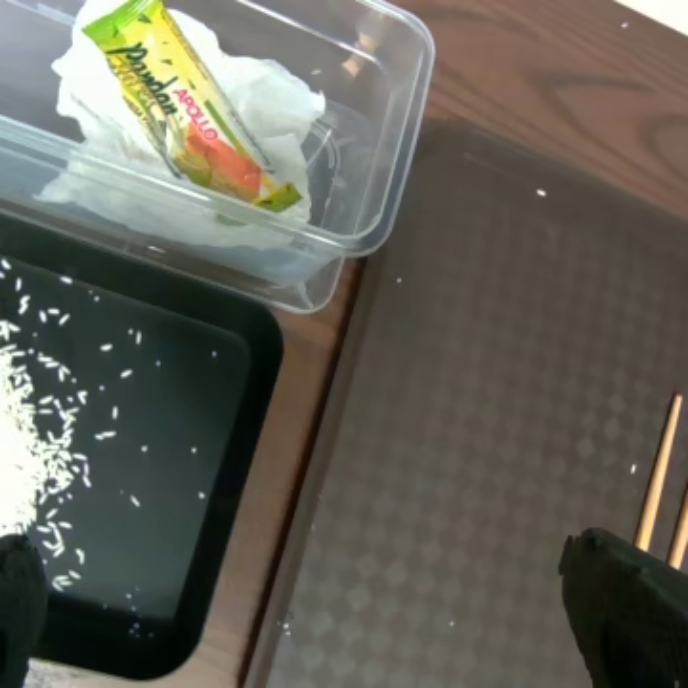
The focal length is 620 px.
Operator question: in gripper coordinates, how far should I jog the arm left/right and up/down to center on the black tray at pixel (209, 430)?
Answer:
It's 4.9 centimeters to the left and 12.1 centimeters down in the gripper's frame.
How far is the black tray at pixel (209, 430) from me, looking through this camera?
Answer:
That's 34.2 centimeters.
